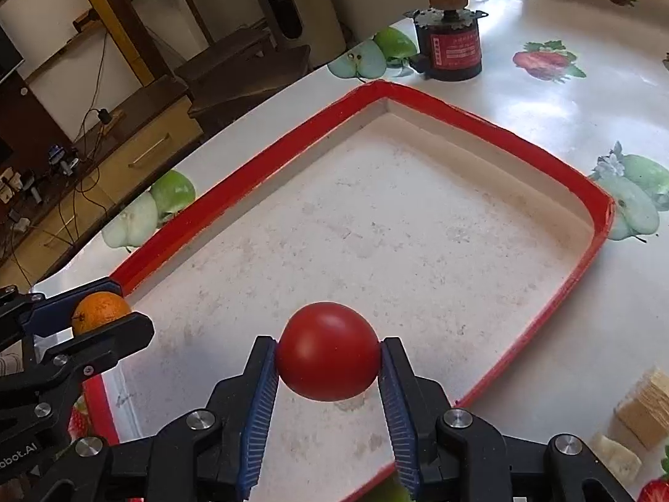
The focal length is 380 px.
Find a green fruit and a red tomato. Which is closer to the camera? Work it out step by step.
Green fruit: pixel (173, 191), depth ≈ 29.7 cm
Red tomato: pixel (327, 358), depth ≈ 10.4 cm
Compare the depths: 10.4 < 29.7
Closer: red tomato
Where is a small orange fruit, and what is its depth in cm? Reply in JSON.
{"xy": [100, 308], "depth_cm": 15.5}
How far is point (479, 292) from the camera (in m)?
0.19
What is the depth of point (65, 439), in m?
0.10
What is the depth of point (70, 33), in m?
1.33
